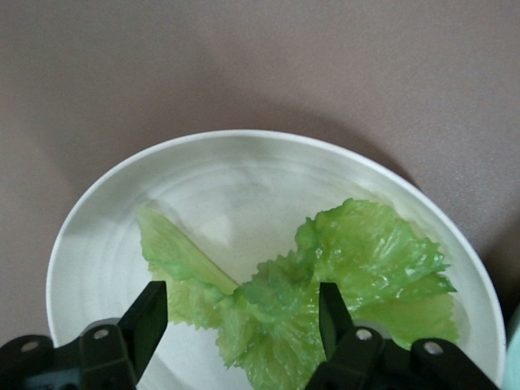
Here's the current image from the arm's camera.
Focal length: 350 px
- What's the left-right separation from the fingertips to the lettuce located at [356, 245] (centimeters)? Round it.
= right: 5
